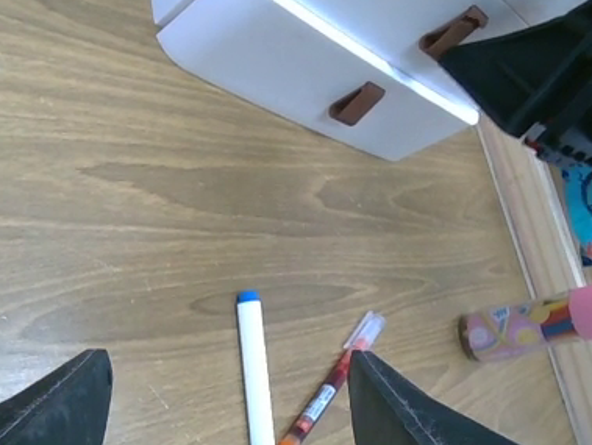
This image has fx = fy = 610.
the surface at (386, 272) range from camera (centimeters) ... 48.2
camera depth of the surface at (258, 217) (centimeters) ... 38.6
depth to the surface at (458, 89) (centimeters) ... 47.2
